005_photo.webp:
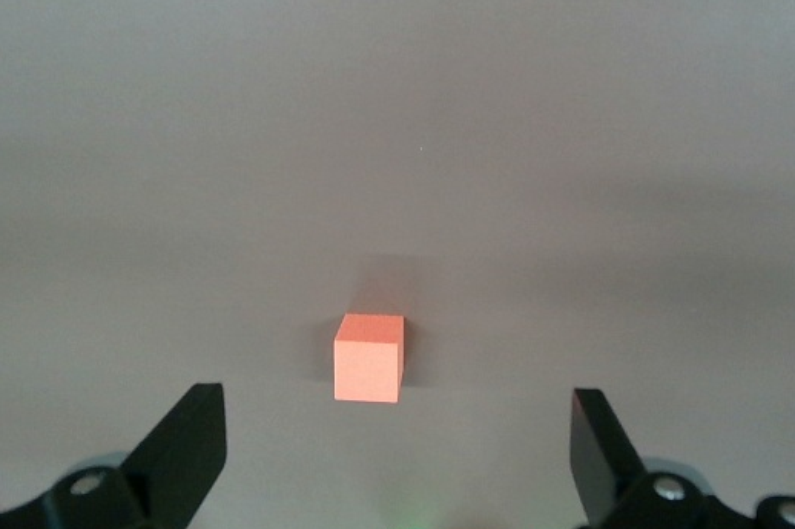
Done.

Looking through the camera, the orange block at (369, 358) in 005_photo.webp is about 56 centimeters away.
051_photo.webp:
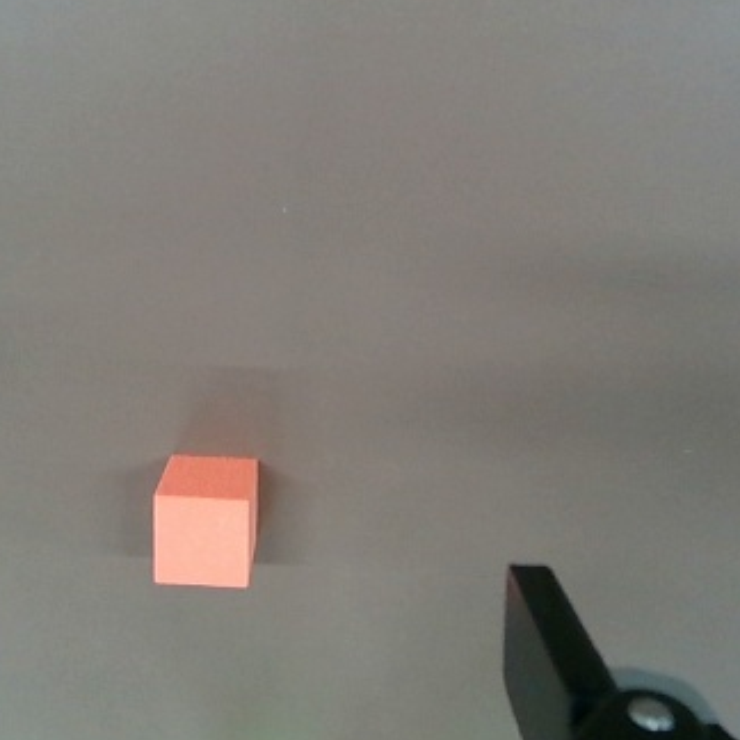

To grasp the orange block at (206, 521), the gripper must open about 7 centimeters.
